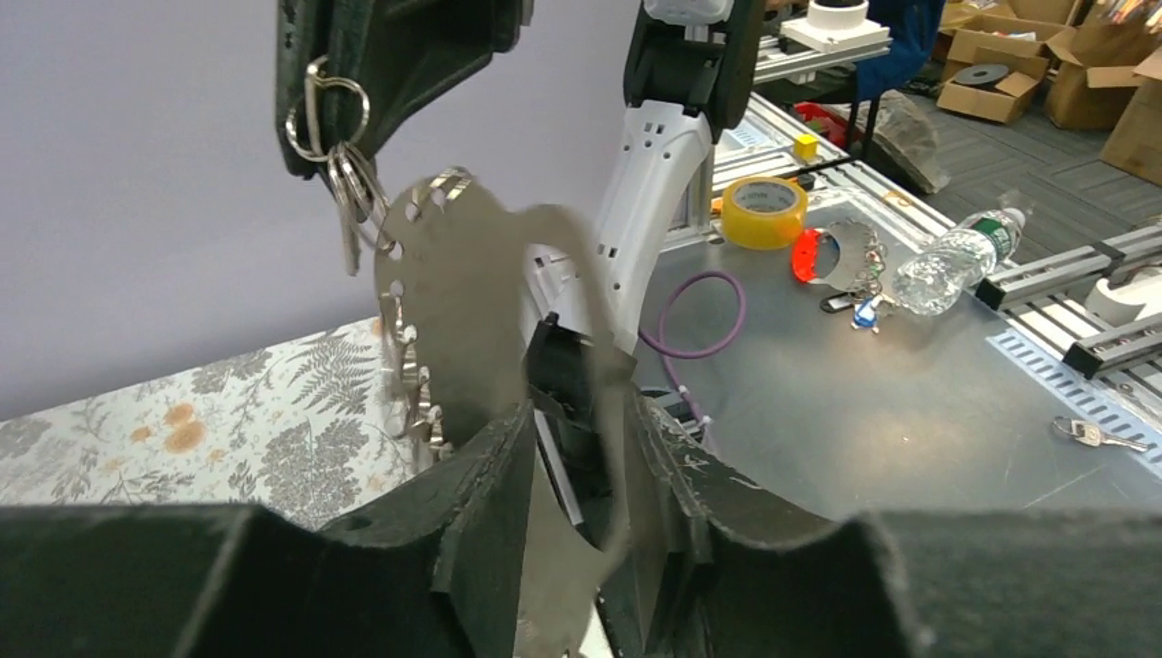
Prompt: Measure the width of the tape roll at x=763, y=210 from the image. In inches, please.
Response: Somewhere near 4.0 in.

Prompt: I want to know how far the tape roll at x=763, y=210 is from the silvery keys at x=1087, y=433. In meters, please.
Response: Estimated: 0.423 m.

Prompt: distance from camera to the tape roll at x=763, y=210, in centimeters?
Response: Roughly 78.4 cm from the viewpoint.

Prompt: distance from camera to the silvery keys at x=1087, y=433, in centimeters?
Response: Roughly 51.2 cm.

